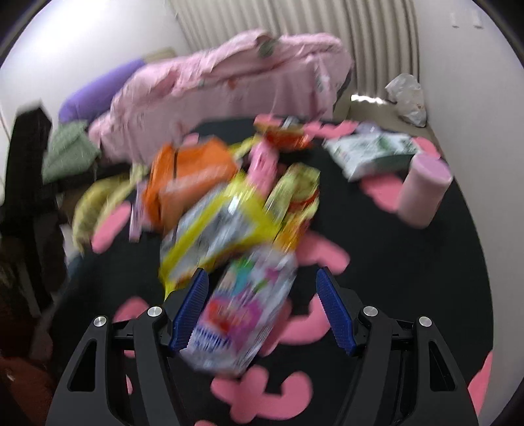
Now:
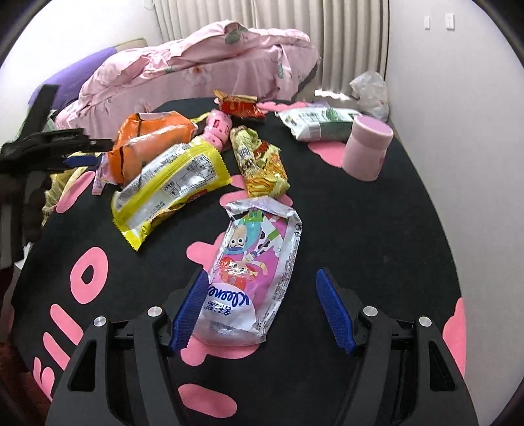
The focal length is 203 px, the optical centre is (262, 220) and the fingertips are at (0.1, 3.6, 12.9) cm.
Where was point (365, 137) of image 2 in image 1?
[423, 185]
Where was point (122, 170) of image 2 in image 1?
[160, 216]
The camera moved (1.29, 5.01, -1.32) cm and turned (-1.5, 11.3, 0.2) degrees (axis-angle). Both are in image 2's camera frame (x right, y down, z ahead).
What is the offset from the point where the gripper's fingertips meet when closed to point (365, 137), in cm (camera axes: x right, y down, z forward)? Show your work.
In image 1: (423, 185)
Lens distortion: too large to triangulate
Estimated depth ~ 18.2 cm
Right of the camera ~ 10.9 cm
Down from the camera ~ -8.8 cm
From the fingertips = (right, down, depth) - fingertips = (10.9, -8.8, 18.2) - (0.1, 3.6, 12.9) = (10.8, -12.4, 5.3) cm
Between the fingers? no
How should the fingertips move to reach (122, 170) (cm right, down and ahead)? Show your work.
In image 1: (160, 216)
Lens distortion: too large to triangulate
Estimated depth ~ 18.3 cm
Right of the camera ~ -15.6 cm
Down from the camera ~ -5.5 cm
From the fingertips = (right, down, depth) - fingertips = (-15.6, -5.5, 18.3) - (0.1, 3.6, 12.9) = (-15.7, -9.1, 5.4) cm
Between the fingers? no
